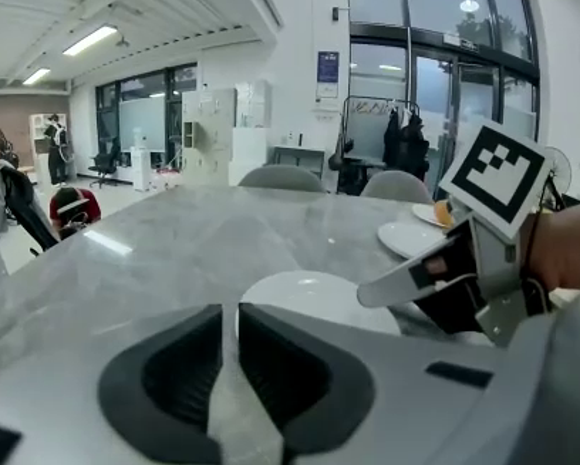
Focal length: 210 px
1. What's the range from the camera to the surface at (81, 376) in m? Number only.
0.10
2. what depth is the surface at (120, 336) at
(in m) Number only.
0.15
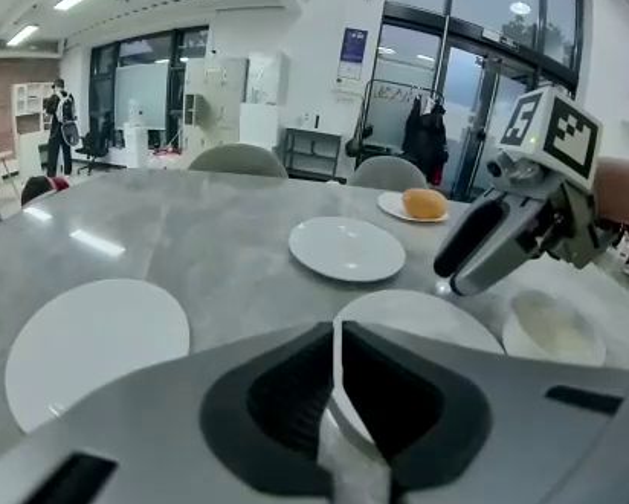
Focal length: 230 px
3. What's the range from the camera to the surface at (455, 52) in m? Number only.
2.19
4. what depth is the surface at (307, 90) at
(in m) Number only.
2.61
